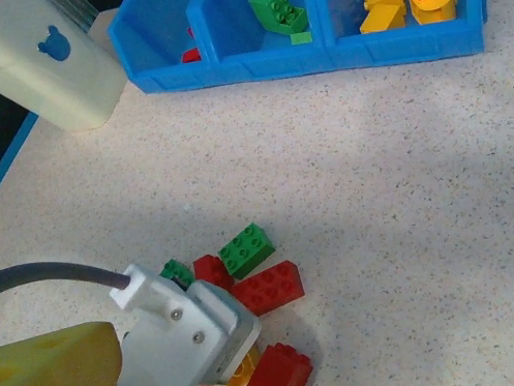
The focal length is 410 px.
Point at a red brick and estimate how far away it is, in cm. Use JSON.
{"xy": [273, 288], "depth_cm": 36.6}
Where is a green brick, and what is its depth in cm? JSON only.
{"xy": [250, 246], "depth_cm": 39.5}
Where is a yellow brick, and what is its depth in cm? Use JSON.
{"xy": [386, 17], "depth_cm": 43.5}
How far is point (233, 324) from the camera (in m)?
0.213
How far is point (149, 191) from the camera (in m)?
0.525
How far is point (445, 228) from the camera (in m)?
0.345
